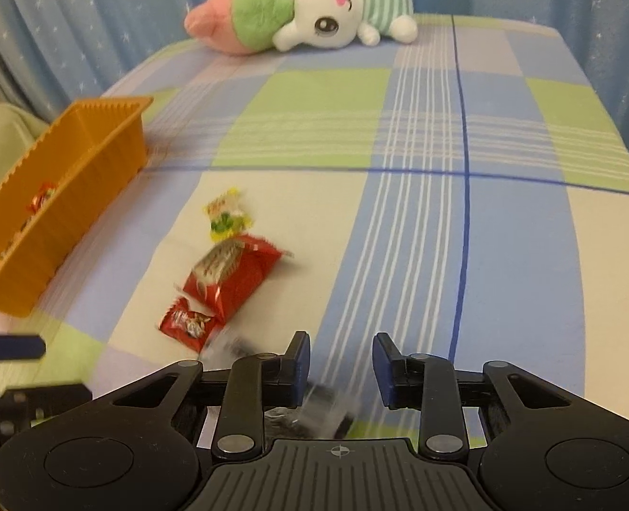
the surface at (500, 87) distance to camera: 29.1 cm.
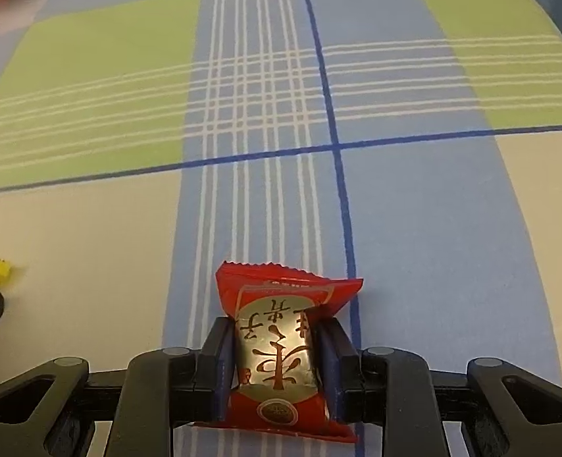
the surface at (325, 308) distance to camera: 13.6 cm.
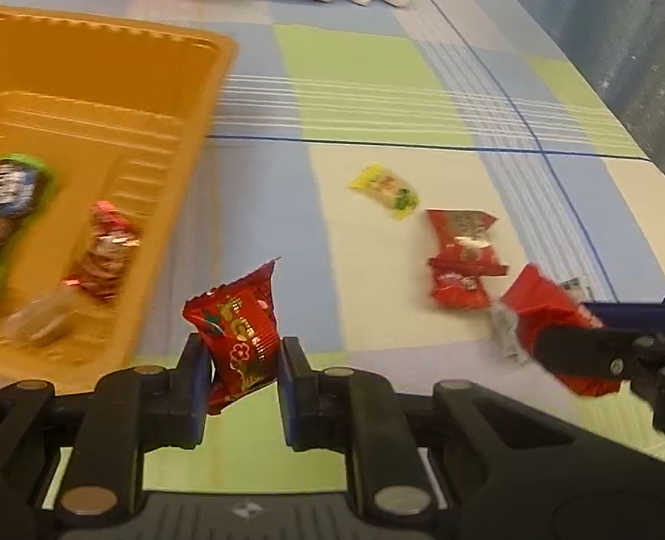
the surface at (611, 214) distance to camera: 42.5 cm.
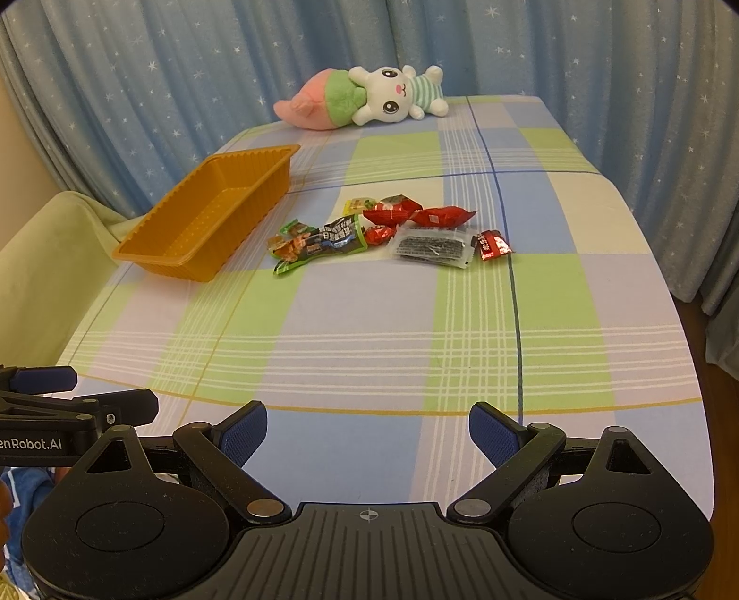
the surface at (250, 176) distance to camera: 55.9 cm.
